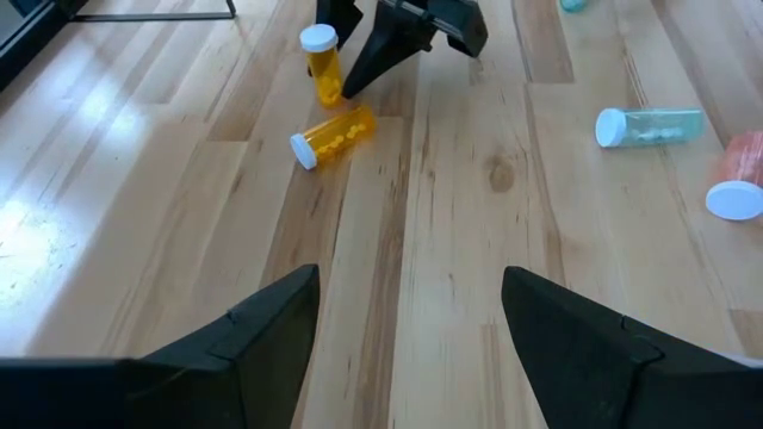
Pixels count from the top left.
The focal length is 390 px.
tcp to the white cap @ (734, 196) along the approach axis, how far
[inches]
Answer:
5.0
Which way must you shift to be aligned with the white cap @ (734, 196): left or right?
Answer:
right
